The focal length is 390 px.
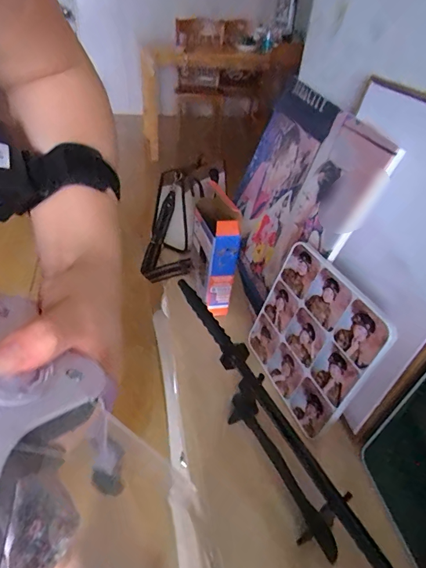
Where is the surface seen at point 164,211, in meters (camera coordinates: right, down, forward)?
(-0.134, -0.202, 1.076)

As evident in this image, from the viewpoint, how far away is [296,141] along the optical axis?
3.034 ft

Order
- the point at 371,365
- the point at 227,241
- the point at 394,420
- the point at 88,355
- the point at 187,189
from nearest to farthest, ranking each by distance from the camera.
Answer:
the point at 88,355 < the point at 371,365 < the point at 394,420 < the point at 227,241 < the point at 187,189

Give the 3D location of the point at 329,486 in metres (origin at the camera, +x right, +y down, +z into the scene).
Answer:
(0.141, 0.244, 0.469)

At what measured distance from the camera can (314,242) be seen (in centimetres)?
73.6

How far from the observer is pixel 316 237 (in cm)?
73.3

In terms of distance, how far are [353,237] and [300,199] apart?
0.543 ft

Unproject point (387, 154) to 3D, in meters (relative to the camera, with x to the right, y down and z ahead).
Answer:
(0.269, -0.200, 0.598)

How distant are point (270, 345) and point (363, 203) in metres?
0.310

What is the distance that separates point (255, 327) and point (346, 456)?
28.4 cm

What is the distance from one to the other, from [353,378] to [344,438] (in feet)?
0.468

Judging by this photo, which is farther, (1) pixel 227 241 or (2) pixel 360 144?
(1) pixel 227 241

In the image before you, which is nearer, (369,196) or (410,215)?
(410,215)

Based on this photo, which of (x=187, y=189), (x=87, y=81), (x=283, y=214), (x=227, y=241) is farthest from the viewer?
(x=187, y=189)

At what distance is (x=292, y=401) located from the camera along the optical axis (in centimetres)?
68.8

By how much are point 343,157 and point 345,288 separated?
26.6 centimetres

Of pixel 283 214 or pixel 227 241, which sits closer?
pixel 227 241

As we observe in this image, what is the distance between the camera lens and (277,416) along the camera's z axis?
54.6 cm

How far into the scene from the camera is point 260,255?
940 millimetres

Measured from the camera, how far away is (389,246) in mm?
639

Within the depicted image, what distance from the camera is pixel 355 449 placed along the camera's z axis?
643mm

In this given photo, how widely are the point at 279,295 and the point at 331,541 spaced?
1.280 ft

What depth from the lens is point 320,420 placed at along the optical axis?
2.070 ft
